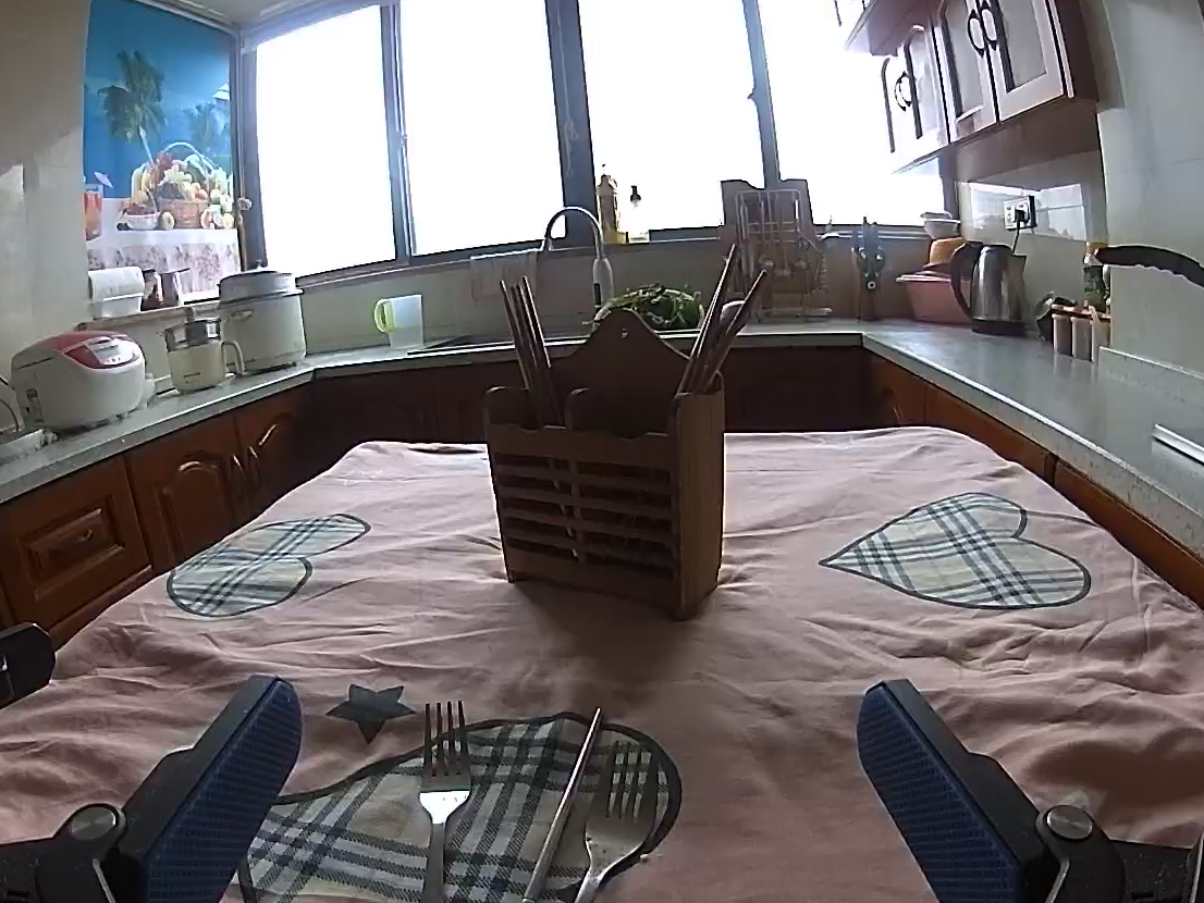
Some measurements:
Is the rice cooker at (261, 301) neither right of the centre nor in the exact middle of the photo?
yes
To push the rice cooker out of the shot without it ever being centred, should the camera turn right or left?
right
